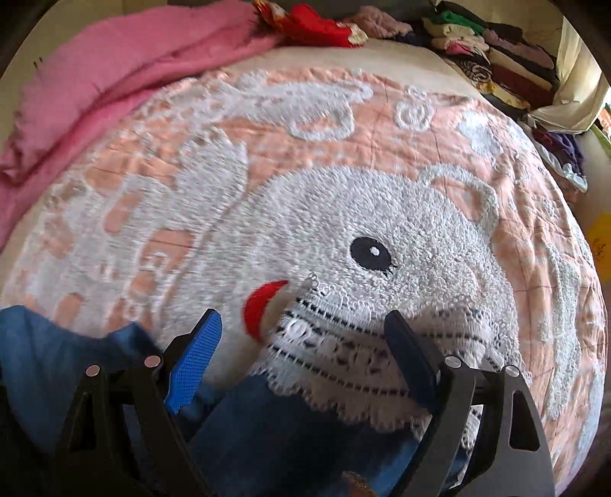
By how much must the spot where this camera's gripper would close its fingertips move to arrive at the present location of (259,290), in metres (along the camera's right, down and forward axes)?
(-0.029, -0.012, 0.016)

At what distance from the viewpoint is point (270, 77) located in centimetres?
33.2

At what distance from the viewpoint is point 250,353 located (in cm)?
12.4

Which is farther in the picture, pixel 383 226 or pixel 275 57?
pixel 275 57

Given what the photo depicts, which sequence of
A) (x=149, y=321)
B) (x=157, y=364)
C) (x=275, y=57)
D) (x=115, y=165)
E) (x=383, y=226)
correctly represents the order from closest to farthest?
1. (x=157, y=364)
2. (x=149, y=321)
3. (x=383, y=226)
4. (x=115, y=165)
5. (x=275, y=57)

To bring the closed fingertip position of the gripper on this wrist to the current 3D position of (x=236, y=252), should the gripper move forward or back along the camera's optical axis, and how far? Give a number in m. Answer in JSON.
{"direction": "forward", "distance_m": 0.029}

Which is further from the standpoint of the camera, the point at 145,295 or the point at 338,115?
the point at 338,115

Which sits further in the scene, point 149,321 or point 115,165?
point 115,165

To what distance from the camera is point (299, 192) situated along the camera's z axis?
0.608 ft

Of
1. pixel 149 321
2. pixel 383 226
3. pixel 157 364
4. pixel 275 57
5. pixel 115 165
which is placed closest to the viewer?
pixel 157 364

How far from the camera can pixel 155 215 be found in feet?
0.585

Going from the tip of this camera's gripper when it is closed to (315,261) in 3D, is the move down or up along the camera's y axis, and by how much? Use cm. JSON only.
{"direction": "up", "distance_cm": 3.0}

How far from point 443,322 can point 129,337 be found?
0.168 meters

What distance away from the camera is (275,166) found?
0.662 feet

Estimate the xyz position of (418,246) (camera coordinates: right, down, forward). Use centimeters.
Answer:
(8.6, -0.4, 16.0)

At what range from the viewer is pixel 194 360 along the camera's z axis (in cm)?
7.9

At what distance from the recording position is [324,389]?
95 mm

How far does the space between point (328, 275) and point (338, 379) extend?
0.069 metres

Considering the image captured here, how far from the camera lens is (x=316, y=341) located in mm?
112

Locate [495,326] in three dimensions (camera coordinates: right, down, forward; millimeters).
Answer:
(137, 53, 118)

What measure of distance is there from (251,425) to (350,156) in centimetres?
22.5

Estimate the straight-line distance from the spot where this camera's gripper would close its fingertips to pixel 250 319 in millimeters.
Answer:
34

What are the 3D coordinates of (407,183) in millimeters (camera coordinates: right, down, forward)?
(95, -62, 194)

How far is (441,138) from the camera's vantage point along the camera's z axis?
0.783 ft

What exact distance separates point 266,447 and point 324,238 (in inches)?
5.25

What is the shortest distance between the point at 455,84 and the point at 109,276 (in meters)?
0.839

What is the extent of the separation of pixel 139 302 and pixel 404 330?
0.171 meters
